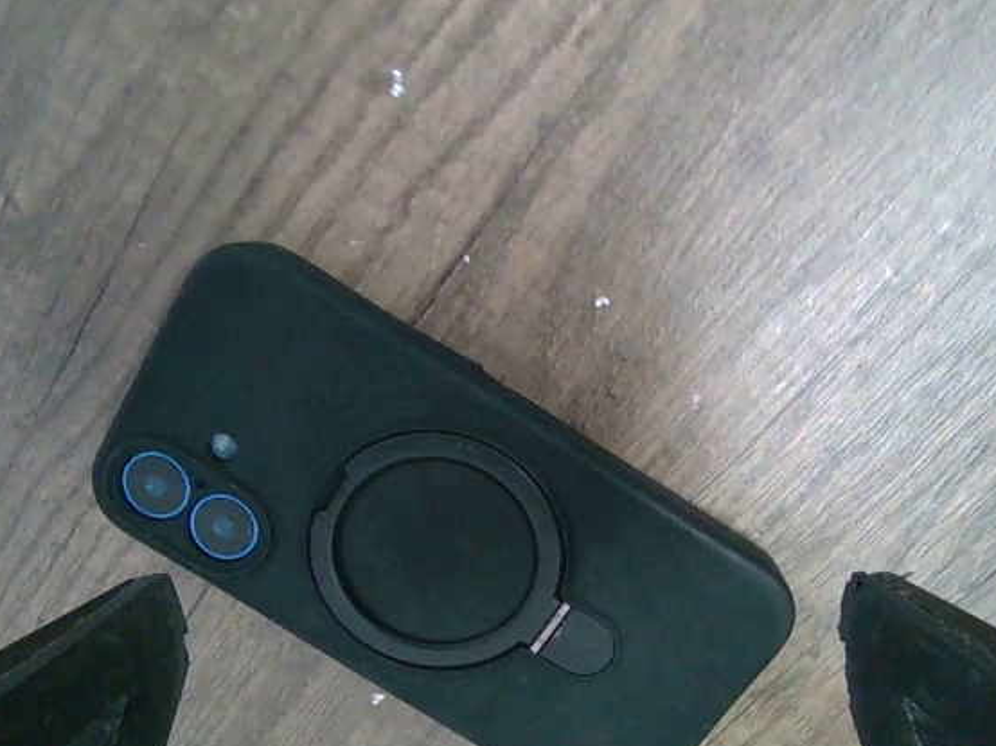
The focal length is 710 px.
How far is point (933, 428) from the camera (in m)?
0.150
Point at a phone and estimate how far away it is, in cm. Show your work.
Position in the image: (340, 471)
Edge pixels: (148, 354), (726, 707)
Apparent span = √((726 − 148)² + (707 − 354)²) = 677 px
Real span ≈ 15.0 cm
Depth = focal length × real span ÷ apparent span = 710 × 15.0 ÷ 677 = 15.7 cm
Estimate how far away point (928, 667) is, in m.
0.074
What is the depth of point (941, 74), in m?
0.136
